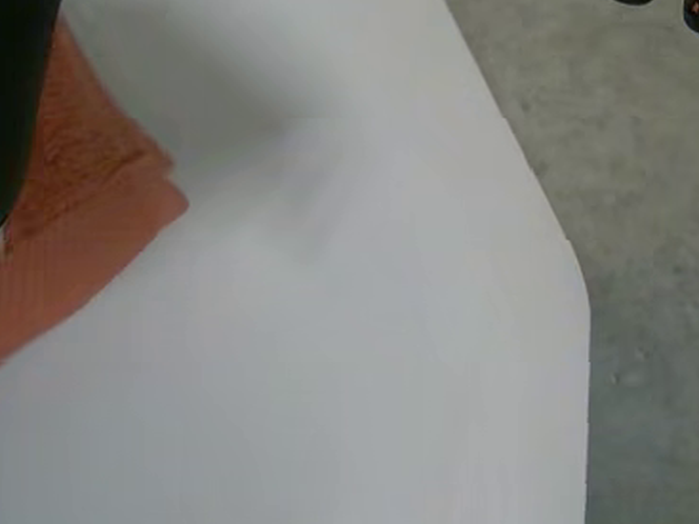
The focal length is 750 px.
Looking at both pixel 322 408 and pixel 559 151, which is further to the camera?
pixel 559 151

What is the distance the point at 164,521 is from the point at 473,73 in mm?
420

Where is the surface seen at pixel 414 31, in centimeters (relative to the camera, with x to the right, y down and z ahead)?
(4.1, -14.6, 46.4)

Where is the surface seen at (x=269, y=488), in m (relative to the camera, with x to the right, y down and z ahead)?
(-0.020, 0.059, 0.202)

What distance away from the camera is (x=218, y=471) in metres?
0.190

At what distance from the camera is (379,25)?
0.426m

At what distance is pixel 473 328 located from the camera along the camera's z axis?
357 mm

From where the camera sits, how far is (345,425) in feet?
0.789

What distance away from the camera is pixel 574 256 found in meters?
0.589

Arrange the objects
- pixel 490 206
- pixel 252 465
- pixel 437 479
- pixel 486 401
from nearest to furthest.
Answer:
pixel 252 465 < pixel 437 479 < pixel 486 401 < pixel 490 206

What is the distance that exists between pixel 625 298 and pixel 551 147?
5.67 inches

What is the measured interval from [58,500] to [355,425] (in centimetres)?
10.6

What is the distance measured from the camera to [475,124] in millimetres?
496

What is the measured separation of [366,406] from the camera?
25.4 centimetres

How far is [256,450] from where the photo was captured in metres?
0.203

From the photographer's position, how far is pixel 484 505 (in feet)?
0.985

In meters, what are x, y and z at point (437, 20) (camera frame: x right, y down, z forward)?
(0.060, -0.165, 0.500)

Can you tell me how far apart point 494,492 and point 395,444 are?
7.6cm

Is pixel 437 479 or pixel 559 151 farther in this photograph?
pixel 559 151

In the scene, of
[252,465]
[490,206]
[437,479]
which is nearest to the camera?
[252,465]

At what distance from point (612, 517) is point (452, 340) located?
0.491 m

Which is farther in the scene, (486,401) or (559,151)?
(559,151)

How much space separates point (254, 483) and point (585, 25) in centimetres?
42.0
